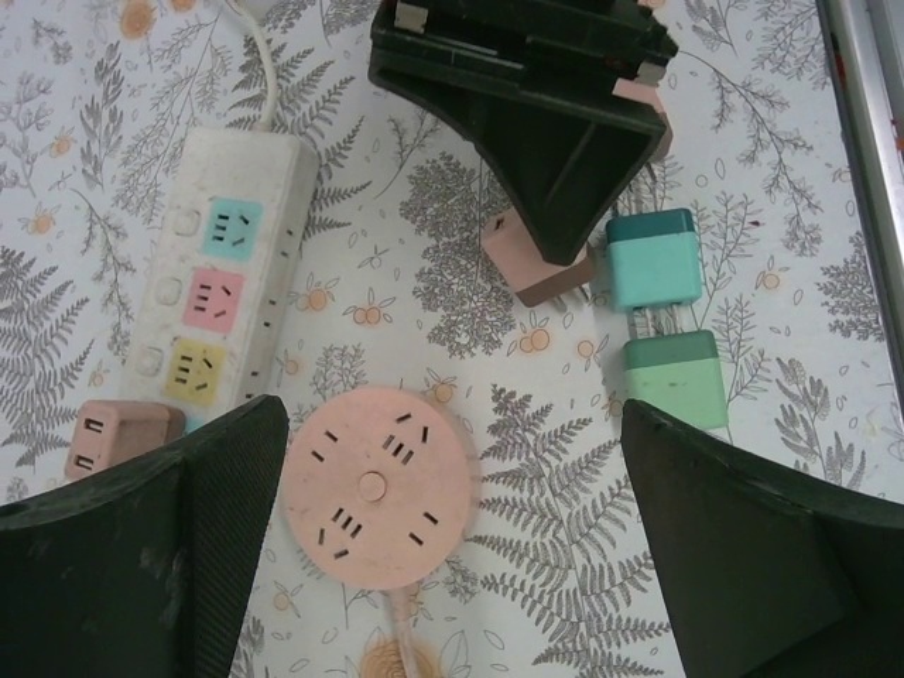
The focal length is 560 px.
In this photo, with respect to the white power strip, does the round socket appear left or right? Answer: Right
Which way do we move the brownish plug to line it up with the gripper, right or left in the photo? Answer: Right
